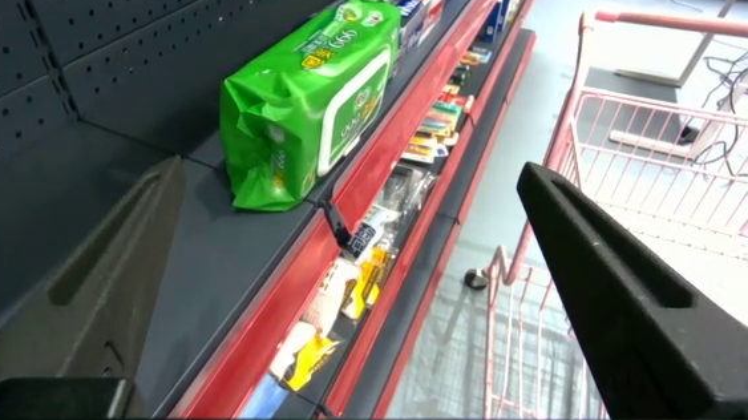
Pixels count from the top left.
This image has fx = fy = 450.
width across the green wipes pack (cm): 10.5
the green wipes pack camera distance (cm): 29.9
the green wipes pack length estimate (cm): 21.0
